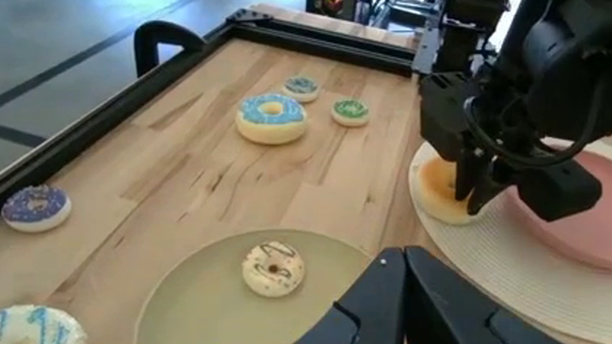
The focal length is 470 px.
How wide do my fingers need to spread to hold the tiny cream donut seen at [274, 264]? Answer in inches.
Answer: 1.8 inches.
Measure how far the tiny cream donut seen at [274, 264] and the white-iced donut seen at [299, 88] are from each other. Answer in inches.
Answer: 13.1 inches.
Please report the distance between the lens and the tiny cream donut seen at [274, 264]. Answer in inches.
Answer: 15.0 inches.
